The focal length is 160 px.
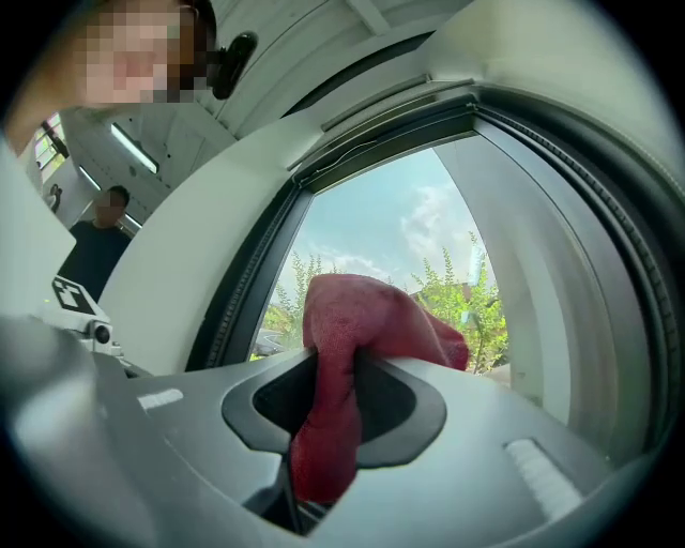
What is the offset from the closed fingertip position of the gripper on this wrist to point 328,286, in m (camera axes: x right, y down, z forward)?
(-0.004, -0.043, 0.010)

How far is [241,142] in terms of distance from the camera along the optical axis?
1.401 ft

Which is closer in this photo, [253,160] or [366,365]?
[366,365]

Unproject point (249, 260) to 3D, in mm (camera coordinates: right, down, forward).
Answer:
(-256, -33, 408)

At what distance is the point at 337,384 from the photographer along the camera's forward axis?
0.291 feet

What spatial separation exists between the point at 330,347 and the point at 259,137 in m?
0.784

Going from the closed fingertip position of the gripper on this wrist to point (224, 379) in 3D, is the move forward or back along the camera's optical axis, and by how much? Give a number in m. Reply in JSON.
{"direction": "back", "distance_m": 0.056}

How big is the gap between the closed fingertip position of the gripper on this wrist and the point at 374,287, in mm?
51

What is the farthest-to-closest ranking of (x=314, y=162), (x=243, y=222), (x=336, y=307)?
1. (x=314, y=162)
2. (x=243, y=222)
3. (x=336, y=307)

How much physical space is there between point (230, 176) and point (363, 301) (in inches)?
22.42

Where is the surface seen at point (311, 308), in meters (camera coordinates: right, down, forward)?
(-0.022, 0.026, 0.113)

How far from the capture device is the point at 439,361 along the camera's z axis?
95mm

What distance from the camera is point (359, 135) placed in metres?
0.425

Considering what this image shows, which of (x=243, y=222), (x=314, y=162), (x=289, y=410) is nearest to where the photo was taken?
(x=289, y=410)

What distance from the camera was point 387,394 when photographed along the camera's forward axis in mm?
65

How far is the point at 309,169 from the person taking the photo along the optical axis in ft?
1.842

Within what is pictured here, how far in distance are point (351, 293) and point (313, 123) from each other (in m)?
1.239

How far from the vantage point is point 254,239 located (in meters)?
0.446

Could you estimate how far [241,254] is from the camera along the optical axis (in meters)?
0.414

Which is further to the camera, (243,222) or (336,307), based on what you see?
(243,222)

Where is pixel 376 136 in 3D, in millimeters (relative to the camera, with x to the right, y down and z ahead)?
(103, -424, 409)

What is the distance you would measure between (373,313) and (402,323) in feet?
0.072

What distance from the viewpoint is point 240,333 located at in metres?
0.345

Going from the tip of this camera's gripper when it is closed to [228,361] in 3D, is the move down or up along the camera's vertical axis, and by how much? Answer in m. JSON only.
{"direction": "down", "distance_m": 0.155}

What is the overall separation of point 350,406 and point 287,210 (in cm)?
58.0

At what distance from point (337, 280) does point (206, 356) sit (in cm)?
39.3

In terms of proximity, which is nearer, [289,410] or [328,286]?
[289,410]
